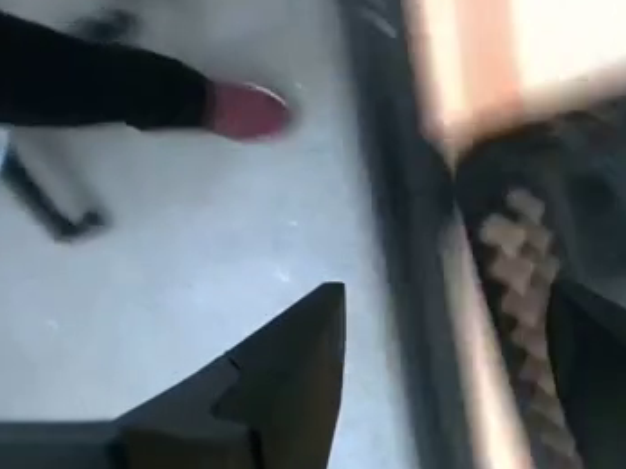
Question: Would you say the point at (119,147) or the point at (325,136) is farther from the camera?
Answer: the point at (119,147)

Question: The point at (408,311): less than 90 mm from camera?
Answer: no

Question: I'm trying to figure out if the point at (294,177) or the point at (506,291) is closer to the camera. Which?
Answer: the point at (506,291)

Question: What's the distance between the point at (408,311) and the point at (506,291)?
Answer: 29 mm

Question: depth of the point at (545,73)
Answer: 141 mm

Question: How far is it from the point at (119,147) over to the point at (545,73)?
Answer: 889 mm

